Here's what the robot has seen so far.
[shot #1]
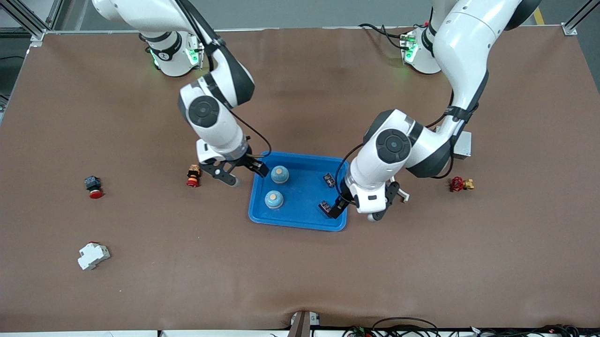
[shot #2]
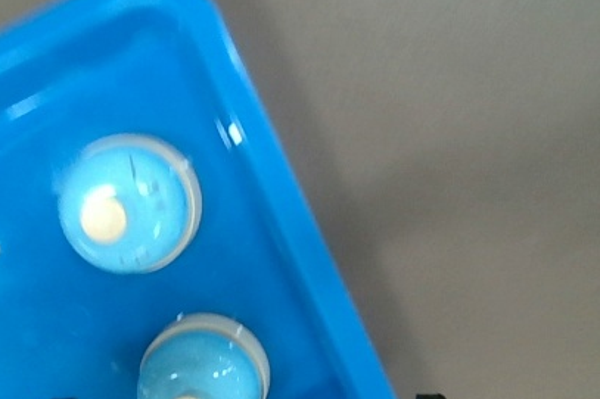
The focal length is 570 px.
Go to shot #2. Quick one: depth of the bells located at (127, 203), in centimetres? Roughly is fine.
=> 24cm
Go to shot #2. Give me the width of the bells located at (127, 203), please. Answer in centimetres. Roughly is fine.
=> 6cm
